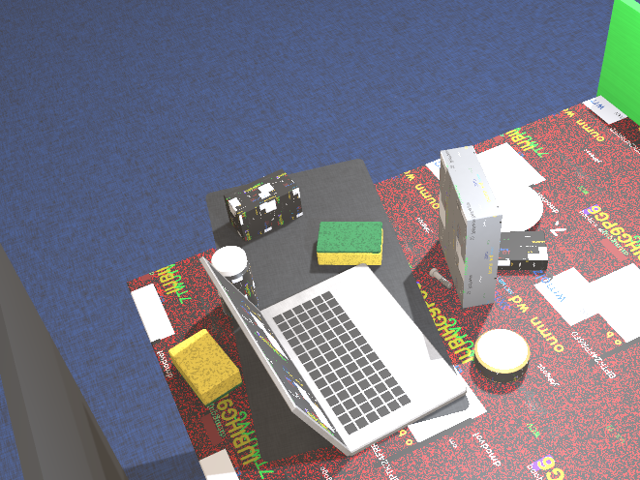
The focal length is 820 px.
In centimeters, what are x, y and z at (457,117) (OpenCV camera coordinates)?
(47.4, -42.2, 282.9)

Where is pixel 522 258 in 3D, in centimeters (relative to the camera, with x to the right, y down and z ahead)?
(35.0, 3.3, 142.0)

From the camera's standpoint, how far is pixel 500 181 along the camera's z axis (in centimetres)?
157.4

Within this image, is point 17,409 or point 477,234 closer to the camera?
point 17,409

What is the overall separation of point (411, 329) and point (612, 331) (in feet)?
1.062

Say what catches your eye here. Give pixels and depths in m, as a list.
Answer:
- sponge [350,243]: 1.465 m
- can [502,355]: 1.276 m
- box [263,204]: 1.511 m

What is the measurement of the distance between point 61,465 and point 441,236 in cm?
75.4

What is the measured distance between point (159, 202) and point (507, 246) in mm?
1500

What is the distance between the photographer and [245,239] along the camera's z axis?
1542 mm

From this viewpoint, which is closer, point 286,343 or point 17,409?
point 17,409

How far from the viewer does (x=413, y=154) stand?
8.915ft

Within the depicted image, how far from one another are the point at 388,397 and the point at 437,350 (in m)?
0.119

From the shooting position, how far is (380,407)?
125.6 centimetres

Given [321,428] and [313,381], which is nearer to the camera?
[321,428]

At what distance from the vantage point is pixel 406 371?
4.263ft

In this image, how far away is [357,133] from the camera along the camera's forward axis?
111.07 inches

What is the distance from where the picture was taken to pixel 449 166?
4.346ft

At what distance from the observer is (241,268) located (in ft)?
4.386
